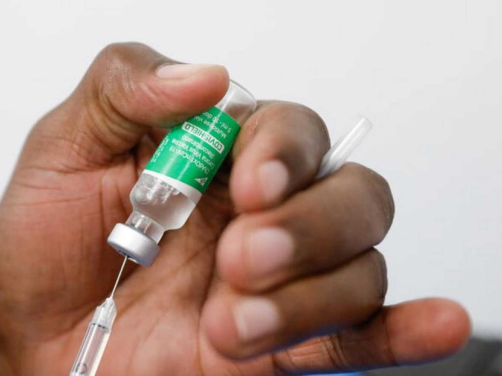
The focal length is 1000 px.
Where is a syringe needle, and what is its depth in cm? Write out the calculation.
Pixel: (118, 276)
Edge pixels: (110, 297), (126, 256)
Span in the image = √((126 - 110)² + (297 - 256)²) = 44 px
Physical span ≈ 1.2 cm
Depth = focal length × physical span / span in the image = 1000 × 1.2 / 44 = 27.3 cm
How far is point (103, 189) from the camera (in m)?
0.299
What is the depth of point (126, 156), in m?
0.299
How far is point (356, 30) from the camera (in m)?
0.379
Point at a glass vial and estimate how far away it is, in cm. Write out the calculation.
Pixel: (180, 175)
Edge pixels: (122, 253), (243, 87)
Span in the image = √((243 - 122)² + (253 - 87)²) = 205 px
Physical span ≈ 5.1 cm
Depth = focal length × physical span / span in the image = 1000 × 5.1 / 205 = 24.9 cm
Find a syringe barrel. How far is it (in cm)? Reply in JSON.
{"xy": [82, 371], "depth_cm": 25.2}
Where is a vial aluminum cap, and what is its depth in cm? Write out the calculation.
Pixel: (133, 244)
Edge pixels: (111, 231), (155, 257)
Span in the image = √((155 - 111)² + (257 - 231)²) = 51 px
Physical span ≈ 1.2 cm
Depth = focal length × physical span / span in the image = 1000 × 1.2 / 51 = 23.5 cm
